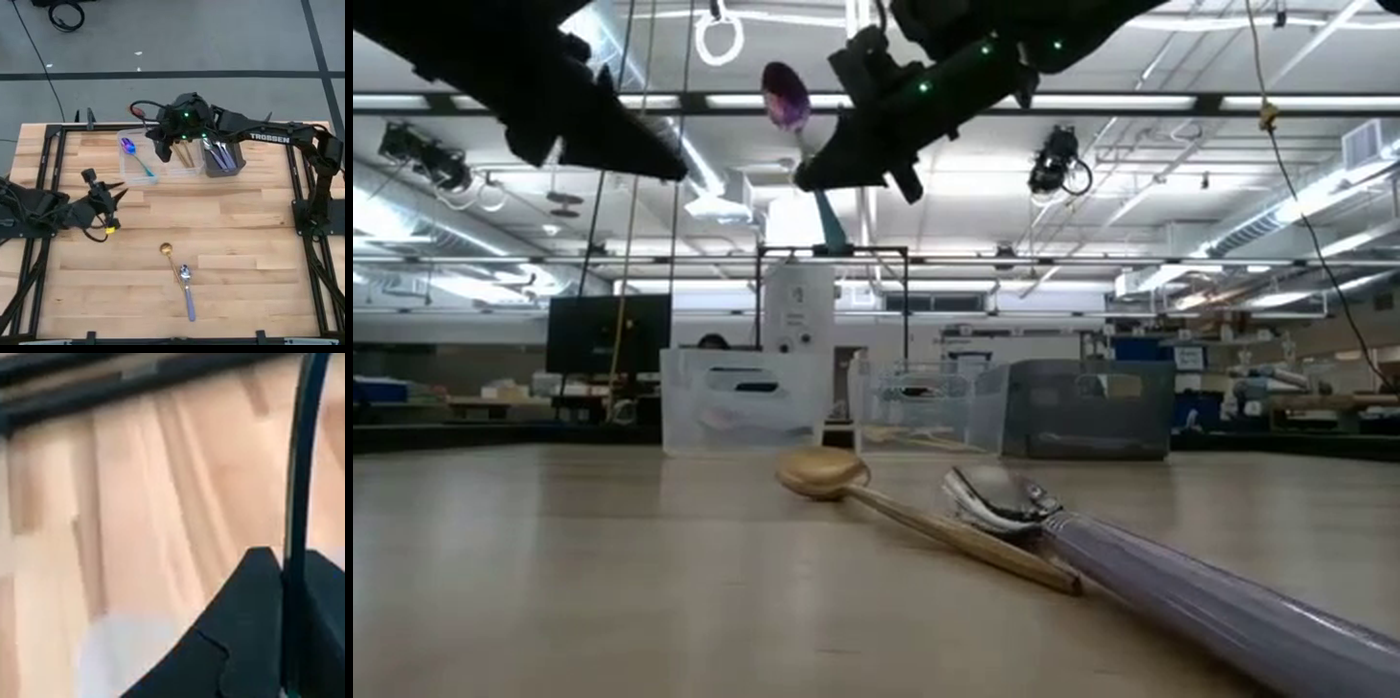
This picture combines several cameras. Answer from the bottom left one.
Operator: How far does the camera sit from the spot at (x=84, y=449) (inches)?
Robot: The spot at (x=84, y=449) appears at a camera distance of 18.9 in.
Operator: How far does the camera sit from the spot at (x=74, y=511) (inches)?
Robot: The spot at (x=74, y=511) appears at a camera distance of 17.6 in.
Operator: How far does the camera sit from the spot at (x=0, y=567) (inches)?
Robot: The spot at (x=0, y=567) appears at a camera distance of 16.9 in.
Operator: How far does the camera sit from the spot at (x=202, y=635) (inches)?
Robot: The spot at (x=202, y=635) appears at a camera distance of 3.0 in.
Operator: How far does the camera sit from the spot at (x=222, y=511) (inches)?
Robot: The spot at (x=222, y=511) appears at a camera distance of 16.7 in.
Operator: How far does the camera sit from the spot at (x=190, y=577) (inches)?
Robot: The spot at (x=190, y=577) appears at a camera distance of 15.7 in.
